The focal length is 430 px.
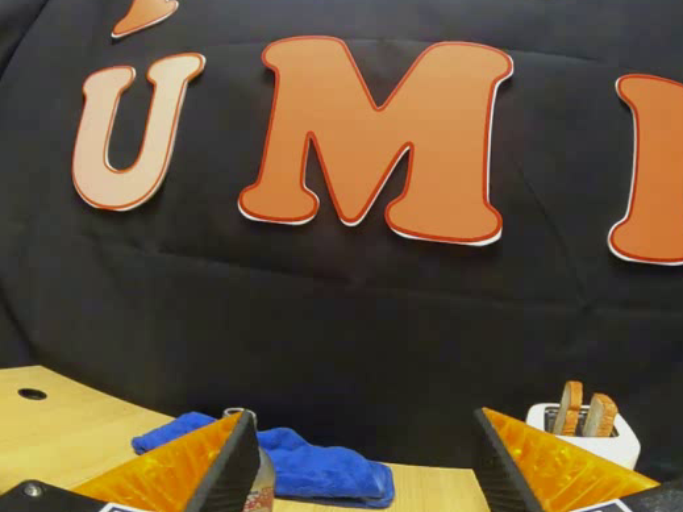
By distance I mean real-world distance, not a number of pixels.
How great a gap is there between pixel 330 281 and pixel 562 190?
345 millimetres

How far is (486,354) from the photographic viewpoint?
541mm

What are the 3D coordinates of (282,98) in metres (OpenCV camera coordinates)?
(-0.091, -0.268, 0.591)

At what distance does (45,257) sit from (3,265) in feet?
0.497

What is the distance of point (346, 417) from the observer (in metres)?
0.593

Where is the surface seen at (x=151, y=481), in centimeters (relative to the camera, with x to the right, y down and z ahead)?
(-5.3, 7.1, 9.3)

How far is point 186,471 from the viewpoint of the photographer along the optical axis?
10.2 centimetres

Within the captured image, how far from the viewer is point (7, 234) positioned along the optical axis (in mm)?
697

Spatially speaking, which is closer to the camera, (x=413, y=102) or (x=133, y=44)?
(x=413, y=102)

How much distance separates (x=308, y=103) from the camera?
0.581 meters

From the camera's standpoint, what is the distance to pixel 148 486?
0.297ft

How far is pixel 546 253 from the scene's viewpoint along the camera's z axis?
20.03 inches

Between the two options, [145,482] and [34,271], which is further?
[34,271]

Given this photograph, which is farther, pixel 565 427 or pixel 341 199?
pixel 341 199

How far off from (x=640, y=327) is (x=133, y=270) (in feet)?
2.561

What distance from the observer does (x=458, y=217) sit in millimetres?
531

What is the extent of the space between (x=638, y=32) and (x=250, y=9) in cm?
68.7

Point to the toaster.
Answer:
(586, 425)

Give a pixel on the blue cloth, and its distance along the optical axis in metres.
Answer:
(316, 462), 0.535 metres
